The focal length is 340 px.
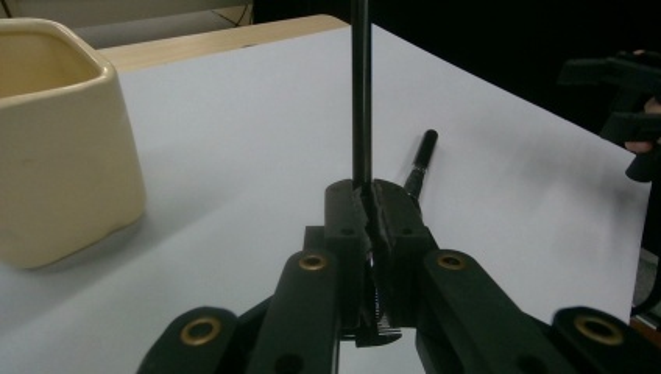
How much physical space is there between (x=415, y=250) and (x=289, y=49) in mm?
461

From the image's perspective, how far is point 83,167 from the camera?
0.577 feet

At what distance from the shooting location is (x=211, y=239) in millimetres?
237

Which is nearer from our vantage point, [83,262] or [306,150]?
[83,262]

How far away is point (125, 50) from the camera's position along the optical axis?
429 mm

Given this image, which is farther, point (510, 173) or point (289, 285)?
point (510, 173)

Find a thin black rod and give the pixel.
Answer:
(359, 94)

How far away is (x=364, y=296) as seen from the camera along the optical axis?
8.5 cm

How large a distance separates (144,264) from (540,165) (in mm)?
416

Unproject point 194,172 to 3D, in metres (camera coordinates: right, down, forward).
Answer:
(-0.113, -0.012, 0.277)

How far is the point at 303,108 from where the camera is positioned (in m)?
0.380

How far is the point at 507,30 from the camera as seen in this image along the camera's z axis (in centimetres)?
86.5

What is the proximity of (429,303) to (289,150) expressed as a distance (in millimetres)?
268

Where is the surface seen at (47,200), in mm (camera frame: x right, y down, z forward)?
(-145, 7, 171)

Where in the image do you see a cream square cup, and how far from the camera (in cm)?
(53, 147), 15.8 cm

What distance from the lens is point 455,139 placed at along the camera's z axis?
401 mm

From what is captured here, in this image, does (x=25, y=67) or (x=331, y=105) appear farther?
(x=331, y=105)

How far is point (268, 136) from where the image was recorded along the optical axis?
1.085 ft

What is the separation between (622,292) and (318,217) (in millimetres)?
263
